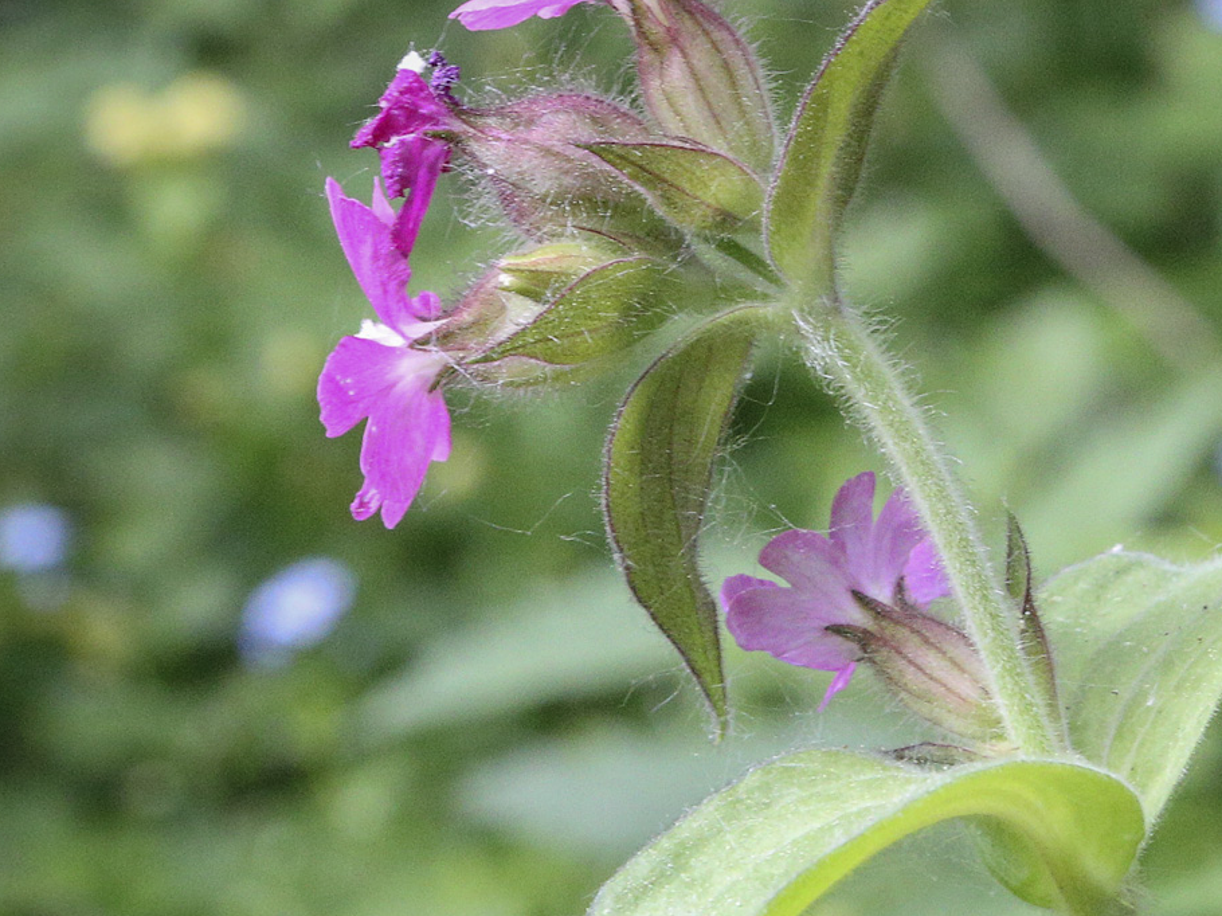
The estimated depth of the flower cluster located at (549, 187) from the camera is 19.7cm.
